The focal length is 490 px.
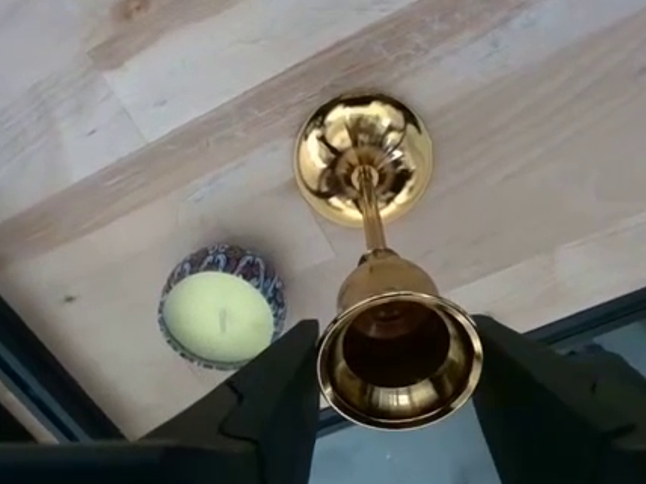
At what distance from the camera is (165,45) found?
0.225m

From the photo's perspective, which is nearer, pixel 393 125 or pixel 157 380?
pixel 393 125

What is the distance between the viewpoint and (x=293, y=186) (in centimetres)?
24.7

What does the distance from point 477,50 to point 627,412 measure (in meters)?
0.189

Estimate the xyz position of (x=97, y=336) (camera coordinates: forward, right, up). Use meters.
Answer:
(0.296, -0.135, -0.057)

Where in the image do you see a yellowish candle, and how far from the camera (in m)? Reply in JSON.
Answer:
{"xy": [222, 308], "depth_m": 0.238}

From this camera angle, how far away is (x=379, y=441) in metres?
1.434

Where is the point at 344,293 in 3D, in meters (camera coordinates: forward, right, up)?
(0.101, 0.005, -0.011)

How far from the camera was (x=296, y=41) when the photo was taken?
0.721 feet

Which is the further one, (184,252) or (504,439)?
(184,252)

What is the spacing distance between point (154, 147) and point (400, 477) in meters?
1.495

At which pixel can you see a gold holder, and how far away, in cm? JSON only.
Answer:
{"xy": [378, 296], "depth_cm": 9.0}

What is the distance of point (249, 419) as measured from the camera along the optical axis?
2.50 inches

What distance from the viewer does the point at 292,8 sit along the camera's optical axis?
0.214 meters

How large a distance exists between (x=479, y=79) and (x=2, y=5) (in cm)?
21.7

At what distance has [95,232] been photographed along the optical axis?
0.268m

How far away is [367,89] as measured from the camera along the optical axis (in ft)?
0.738

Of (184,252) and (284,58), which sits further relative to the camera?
(184,252)

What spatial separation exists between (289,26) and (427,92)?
69mm
